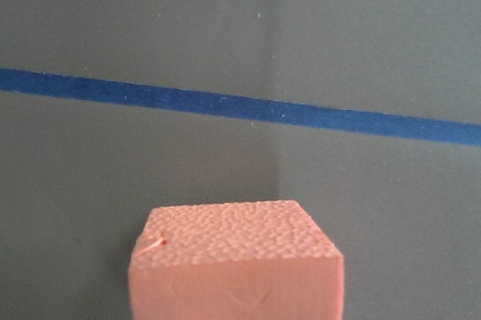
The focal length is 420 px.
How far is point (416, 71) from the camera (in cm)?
21.1
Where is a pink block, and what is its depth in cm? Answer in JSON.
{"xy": [256, 261], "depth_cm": 13.1}
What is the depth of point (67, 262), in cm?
20.7
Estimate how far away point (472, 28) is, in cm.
21.1
